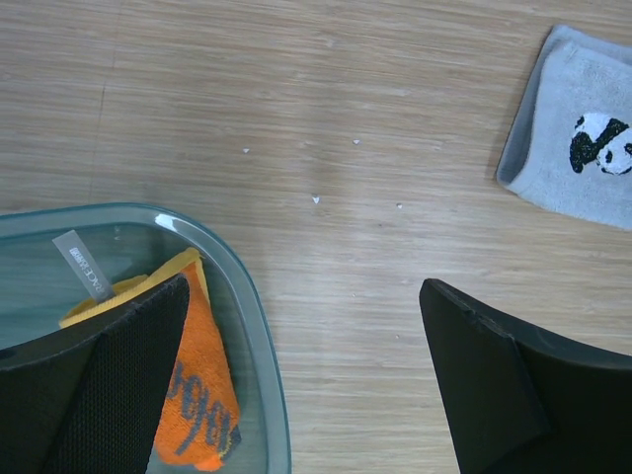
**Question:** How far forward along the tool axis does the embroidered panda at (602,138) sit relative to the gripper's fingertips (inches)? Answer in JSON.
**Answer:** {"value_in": 6.7}

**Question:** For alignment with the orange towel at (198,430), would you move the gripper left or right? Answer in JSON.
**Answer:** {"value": "left"}

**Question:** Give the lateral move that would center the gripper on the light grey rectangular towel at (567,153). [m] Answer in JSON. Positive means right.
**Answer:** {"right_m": 0.201}

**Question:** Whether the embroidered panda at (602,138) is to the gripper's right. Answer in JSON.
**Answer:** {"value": true}

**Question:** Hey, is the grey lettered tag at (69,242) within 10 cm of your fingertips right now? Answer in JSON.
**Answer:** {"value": false}

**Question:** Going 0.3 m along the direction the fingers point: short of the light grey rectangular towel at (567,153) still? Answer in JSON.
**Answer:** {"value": false}

